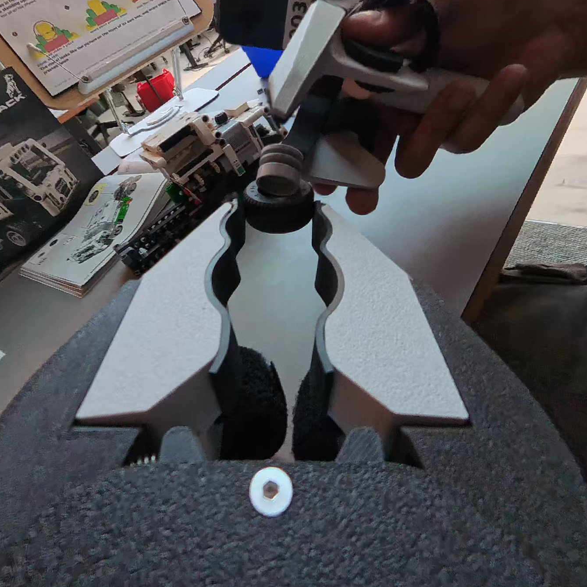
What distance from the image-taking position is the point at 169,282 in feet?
0.305

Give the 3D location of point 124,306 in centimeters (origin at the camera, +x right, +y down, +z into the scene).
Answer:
(-4.2, 0.2, 8.6)

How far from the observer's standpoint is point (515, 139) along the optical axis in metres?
0.260

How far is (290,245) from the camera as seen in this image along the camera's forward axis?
28.2 centimetres

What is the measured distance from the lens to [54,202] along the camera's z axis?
473 mm

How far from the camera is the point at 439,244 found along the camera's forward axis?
0.227 meters

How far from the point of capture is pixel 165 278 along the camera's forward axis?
0.095 m

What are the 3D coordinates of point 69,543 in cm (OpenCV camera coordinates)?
(-2.9, 3.1, 4.8)

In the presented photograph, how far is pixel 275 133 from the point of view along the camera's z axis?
0.342 m

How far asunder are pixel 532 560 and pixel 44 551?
0.061 meters

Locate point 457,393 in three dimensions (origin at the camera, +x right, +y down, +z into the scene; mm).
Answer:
(31, 18, 72)

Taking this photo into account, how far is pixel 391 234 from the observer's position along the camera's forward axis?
0.813 feet

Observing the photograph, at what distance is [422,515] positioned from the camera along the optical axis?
0.174ft
